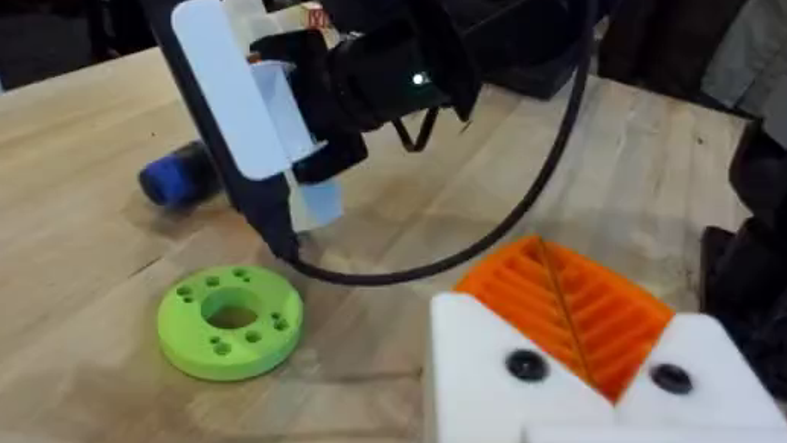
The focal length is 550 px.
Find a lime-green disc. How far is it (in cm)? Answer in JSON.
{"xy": [230, 312], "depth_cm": 37.2}
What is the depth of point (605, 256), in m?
0.499
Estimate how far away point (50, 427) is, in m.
0.296
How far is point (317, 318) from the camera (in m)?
0.386
